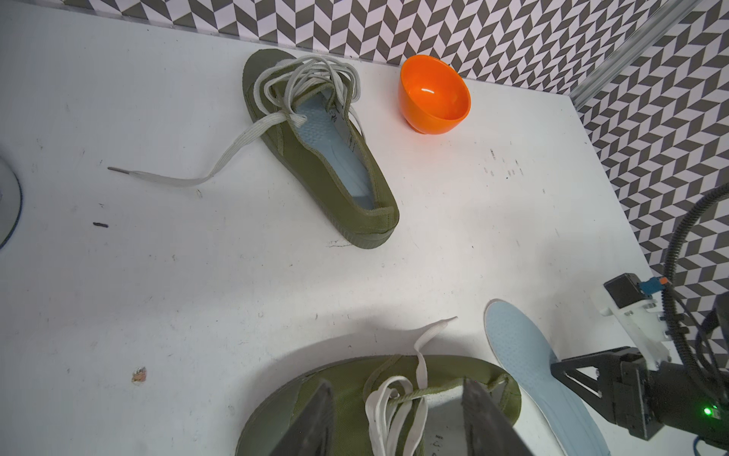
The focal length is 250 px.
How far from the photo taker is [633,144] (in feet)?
1.852

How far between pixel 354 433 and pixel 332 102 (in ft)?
1.102

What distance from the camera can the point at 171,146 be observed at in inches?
11.05

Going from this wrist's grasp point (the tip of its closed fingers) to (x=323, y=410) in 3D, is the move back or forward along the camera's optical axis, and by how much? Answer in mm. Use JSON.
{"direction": "back", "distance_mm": 19}

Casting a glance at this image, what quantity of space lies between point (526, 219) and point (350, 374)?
14.80 inches

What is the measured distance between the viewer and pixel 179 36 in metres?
0.332

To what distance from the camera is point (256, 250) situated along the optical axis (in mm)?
273

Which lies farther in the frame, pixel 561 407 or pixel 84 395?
pixel 561 407

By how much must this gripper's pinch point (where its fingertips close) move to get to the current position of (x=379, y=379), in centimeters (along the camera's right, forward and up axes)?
(0.2, 12.5, -6.5)

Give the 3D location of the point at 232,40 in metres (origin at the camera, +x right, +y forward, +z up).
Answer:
(-0.206, 0.363, 0.261)

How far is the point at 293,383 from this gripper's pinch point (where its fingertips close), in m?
0.163

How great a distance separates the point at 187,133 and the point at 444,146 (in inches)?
14.16

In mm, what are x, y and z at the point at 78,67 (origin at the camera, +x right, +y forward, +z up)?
(-325, 278, 172)

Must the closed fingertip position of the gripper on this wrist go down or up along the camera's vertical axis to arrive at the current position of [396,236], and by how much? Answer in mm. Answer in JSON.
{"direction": "up", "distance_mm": 50}

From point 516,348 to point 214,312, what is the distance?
36.2cm

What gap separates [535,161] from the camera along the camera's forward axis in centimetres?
50.2

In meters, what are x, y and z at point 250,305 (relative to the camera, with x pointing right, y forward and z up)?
(-0.127, 0.255, -0.065)

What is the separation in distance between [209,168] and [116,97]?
0.122 m

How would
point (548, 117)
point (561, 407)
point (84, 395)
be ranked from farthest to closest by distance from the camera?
point (548, 117) → point (561, 407) → point (84, 395)

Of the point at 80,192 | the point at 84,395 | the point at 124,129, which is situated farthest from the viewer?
the point at 124,129

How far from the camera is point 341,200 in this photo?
26.2 centimetres

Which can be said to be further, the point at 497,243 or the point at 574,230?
the point at 574,230

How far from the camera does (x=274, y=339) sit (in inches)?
9.93

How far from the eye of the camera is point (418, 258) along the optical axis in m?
0.338

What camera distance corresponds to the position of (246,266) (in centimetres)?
26.5

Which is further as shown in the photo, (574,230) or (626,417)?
(574,230)

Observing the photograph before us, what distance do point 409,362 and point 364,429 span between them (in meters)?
0.063
